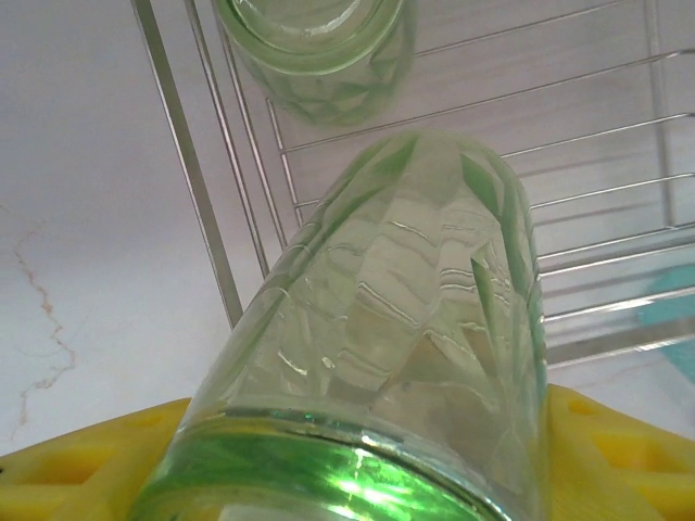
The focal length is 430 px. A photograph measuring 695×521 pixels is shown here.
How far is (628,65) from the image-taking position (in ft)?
0.76

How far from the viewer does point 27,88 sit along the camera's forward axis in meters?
0.25

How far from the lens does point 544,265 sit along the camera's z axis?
26.1cm

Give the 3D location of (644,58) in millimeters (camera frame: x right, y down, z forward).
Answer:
(163, -111, 233)

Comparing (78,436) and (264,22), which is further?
(264,22)

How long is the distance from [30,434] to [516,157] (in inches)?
14.92

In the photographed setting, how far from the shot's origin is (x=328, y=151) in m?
0.25

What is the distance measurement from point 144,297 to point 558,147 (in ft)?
0.89

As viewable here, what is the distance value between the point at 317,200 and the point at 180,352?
0.14 metres

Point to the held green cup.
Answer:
(412, 327)

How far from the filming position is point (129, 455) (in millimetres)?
64

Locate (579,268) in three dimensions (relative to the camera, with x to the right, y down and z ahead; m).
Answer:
(0.142, 0.005, 0.261)

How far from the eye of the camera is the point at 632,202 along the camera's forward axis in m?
0.25

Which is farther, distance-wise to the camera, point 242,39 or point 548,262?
point 548,262

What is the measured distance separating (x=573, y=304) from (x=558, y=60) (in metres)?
0.14

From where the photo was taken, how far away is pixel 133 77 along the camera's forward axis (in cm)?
24.8

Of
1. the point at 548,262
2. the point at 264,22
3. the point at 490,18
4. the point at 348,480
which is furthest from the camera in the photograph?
the point at 548,262

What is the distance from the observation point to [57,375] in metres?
0.29
